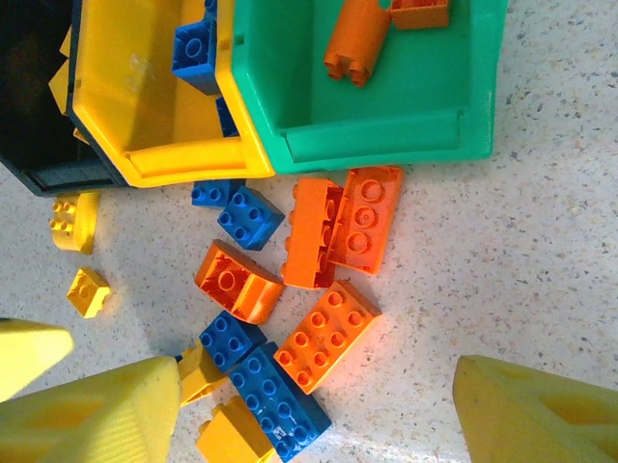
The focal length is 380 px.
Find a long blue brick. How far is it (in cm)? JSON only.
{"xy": [275, 400], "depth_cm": 22.9}
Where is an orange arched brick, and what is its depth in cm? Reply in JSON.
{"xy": [237, 282], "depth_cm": 24.7}
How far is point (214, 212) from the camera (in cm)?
28.6
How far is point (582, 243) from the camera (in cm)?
18.9
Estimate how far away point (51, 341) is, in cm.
23.5
